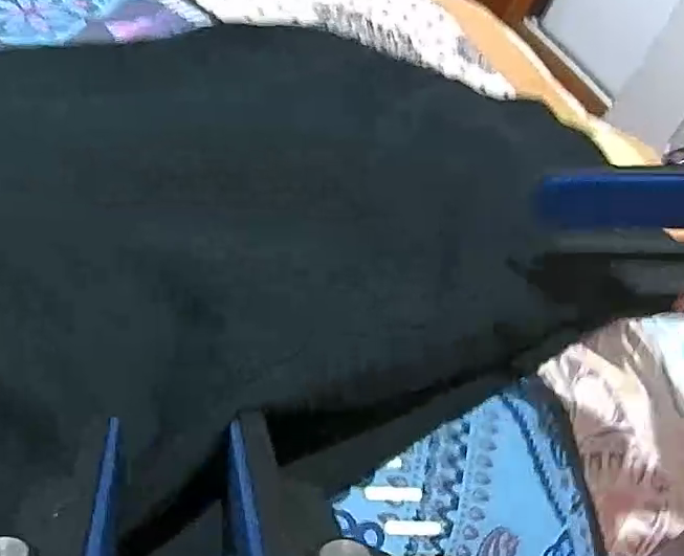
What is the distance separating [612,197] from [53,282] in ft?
0.509

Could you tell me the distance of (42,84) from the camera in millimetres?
221

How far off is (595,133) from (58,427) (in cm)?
45.2

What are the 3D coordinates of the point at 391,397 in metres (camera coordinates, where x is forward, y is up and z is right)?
(0.158, -0.029, 0.013)

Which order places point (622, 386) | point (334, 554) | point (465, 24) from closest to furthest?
1. point (334, 554)
2. point (622, 386)
3. point (465, 24)

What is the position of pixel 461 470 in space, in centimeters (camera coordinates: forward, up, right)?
(16.3, -5.0, 3.3)

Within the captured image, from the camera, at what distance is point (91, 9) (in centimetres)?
33.5

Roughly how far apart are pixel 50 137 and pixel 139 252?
66mm

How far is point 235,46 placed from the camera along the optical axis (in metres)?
0.260

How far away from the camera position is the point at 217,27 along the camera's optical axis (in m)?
0.268

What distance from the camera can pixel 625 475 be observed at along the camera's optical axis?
0.627ft

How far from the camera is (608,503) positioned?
18.4cm

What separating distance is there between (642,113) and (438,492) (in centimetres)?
109.5

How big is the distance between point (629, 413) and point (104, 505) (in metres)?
0.184

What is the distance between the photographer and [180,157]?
20.1cm

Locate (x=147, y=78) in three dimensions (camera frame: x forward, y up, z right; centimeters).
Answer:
(23.5, 7.9, -7.4)

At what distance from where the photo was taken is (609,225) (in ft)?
0.570

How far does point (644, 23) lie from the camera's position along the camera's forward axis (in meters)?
1.269

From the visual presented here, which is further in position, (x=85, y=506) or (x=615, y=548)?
(x=615, y=548)

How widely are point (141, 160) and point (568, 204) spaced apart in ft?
0.433

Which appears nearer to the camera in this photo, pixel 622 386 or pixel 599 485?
pixel 599 485

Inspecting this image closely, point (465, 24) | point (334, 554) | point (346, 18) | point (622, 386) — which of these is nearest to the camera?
point (334, 554)
